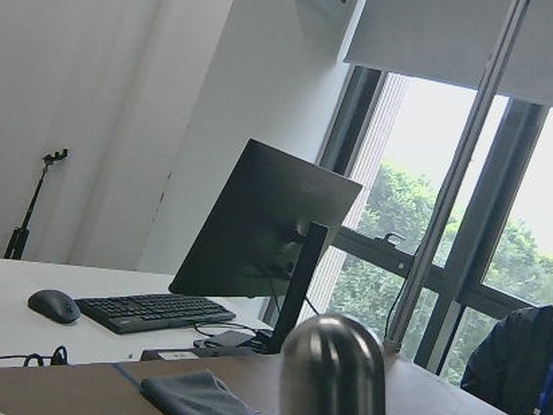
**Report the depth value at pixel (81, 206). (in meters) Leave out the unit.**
2.723

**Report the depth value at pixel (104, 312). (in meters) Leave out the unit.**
1.293

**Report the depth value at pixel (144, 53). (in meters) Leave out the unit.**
2.663

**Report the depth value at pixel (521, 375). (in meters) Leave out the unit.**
1.912

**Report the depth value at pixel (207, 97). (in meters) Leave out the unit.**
2.490

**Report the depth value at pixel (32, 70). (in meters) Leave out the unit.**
2.651

